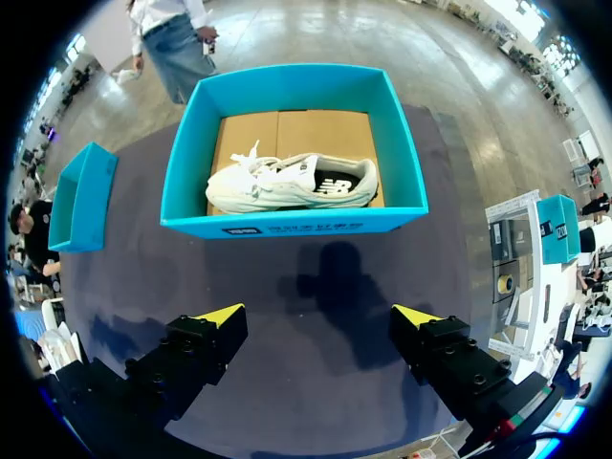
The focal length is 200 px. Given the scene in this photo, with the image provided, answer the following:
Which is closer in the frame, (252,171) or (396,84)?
(252,171)

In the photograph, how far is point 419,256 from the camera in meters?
0.373

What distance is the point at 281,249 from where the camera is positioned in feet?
1.181

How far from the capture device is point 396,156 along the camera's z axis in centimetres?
30.4

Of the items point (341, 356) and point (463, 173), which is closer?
point (341, 356)

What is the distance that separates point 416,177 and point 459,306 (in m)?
0.330

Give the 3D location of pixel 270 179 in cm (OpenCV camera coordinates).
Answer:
(-6.9, -7.8, 26.9)

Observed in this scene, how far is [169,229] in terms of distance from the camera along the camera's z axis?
35.0cm

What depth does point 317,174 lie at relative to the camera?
0.332m

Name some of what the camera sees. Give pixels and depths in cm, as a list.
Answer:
- white sneaker [292, 182]: 25.7 cm

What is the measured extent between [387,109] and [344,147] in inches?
4.93

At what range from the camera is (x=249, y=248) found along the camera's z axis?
14.04 inches

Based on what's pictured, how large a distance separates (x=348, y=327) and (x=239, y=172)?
0.331 metres

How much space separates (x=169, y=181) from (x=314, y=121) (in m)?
0.318

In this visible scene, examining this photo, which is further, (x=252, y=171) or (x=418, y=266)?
(x=418, y=266)

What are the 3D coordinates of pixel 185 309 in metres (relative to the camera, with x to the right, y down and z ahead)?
(-0.276, 0.154, 0.330)

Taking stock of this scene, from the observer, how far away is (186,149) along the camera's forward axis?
266mm

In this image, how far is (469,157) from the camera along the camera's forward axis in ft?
1.398
